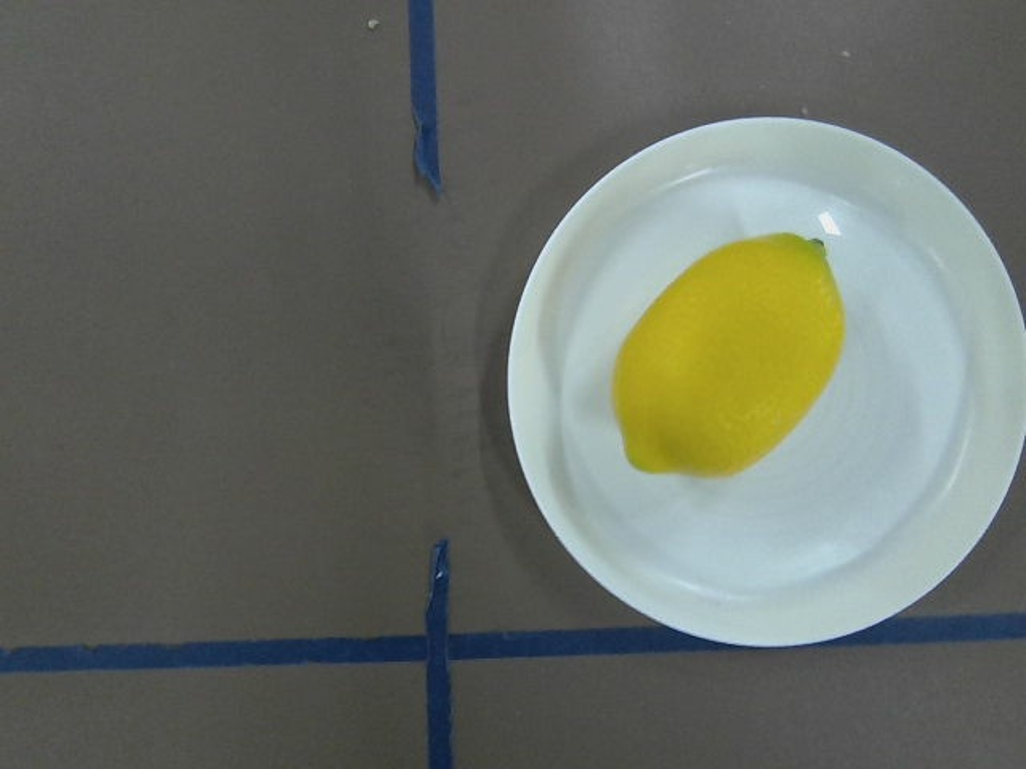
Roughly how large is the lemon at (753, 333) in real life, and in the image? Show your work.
Real size ≈ 9.3 cm
Edge pixels: (628, 459), (826, 261)
Size in the image = sqrt((826 - 628)^2 + (459 - 261)^2) = 280 px
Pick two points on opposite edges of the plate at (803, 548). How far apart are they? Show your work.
Real size ≈ 19.4 cm
Edge pixels: (767, 119), (767, 644)
Size in the image = 644 - 119 = 525 px
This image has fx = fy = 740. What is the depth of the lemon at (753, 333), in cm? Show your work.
Depth = focal length * real size / size in the image = 740 * 9.3 / 280 = 24.6 cm
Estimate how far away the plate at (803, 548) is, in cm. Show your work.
Depth = focal length * real size / size in the image = 740 * 19.4 / 525 = 27.3 cm
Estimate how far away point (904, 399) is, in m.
0.281
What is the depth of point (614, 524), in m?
0.279
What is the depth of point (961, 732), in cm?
28.3
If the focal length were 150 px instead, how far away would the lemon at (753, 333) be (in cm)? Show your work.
Depth = focal length * real size / size in the image = 150 * 9.3 / 280 = 5.0 cm
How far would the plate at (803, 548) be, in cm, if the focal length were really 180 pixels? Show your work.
Depth = focal length * real size / size in the image = 180 * 19.4 / 525 = 6.7 cm
